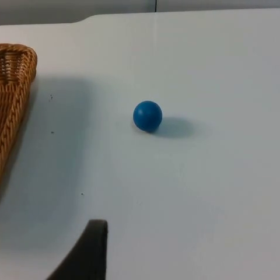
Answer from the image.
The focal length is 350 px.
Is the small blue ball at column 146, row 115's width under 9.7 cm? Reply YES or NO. YES
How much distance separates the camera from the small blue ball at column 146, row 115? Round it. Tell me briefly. 50 cm.
